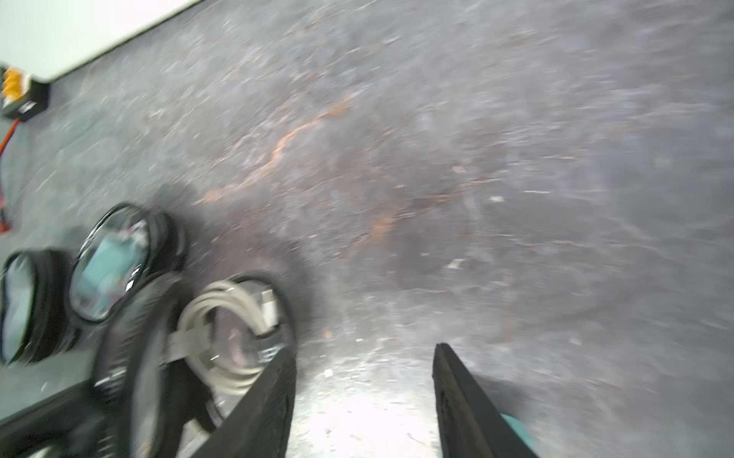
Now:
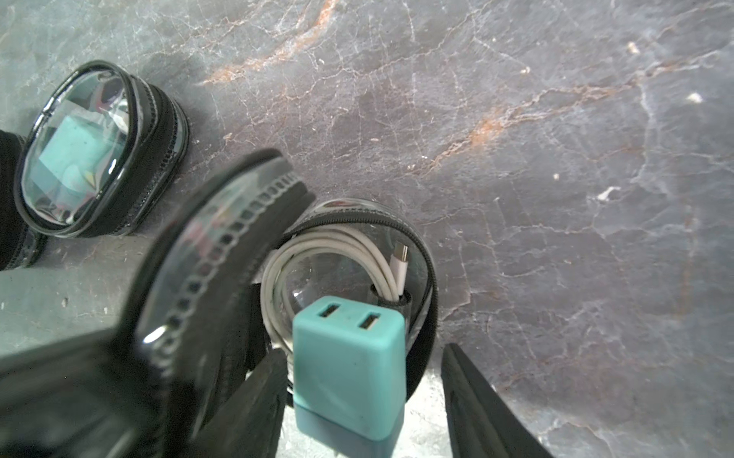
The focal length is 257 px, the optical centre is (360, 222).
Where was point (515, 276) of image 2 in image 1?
[407, 325]
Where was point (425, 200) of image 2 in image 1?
[347, 277]
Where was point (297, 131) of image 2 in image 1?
[262, 233]
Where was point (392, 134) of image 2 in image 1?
[323, 232]
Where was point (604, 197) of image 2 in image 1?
[453, 266]
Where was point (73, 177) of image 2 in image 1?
[108, 284]
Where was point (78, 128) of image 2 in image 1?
[112, 248]
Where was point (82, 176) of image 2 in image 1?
[114, 283]
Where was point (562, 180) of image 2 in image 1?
[428, 257]
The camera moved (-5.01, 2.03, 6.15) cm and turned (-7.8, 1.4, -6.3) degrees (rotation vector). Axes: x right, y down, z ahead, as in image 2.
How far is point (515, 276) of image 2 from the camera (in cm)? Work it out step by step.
Same point in image 1: (407, 325)
Lens distortion: small
Without the rotation = (407, 325) rotated by (7.8, -1.4, 6.3) degrees = (389, 290)
Shift in x = 389 - 515 = -126 px
Pixels from centre = 389 - 360 = 29 px
Depth = (focal length × move right - pixels from centre × move ahead) / shift = (257 × (-5.01) - 29 × 6.15) / (-126) = (-1287.57 - 178.35) / (-126) = -1465.92 / (-126) = 11.6 cm
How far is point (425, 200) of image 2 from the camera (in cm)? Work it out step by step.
Same point in image 1: (347, 277)
Lens distortion: small
Without the rotation = (347, 277) rotated by (7.8, -1.4, 6.3) degrees = (337, 239)
Shift in x = 337 - 425 = -88 px
Pixels from centre = 337 - 360 = -23 px
Depth = (focal length × move right - pixels from centre × move ahead) / shift = (257 × (-5.01) - (-23) × 6.15) / (-88) = (-1287.57 - (-141.45)) / (-88) = -1146.12 / (-88) = 13.0 cm
